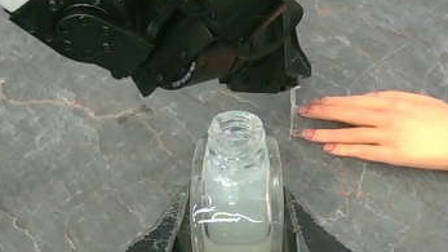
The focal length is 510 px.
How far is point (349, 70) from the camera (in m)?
0.56
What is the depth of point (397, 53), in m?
0.57
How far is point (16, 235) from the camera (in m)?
0.45
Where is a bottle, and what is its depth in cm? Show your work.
Location: (236, 199)
Edges: (190, 210), (282, 210)
Apparent span = 282 − 190 = 92 px
Actual span ≈ 2.1 cm
Distance = focal length × actual span ÷ apparent span = 510 × 2.1 ÷ 92 = 11.6 cm
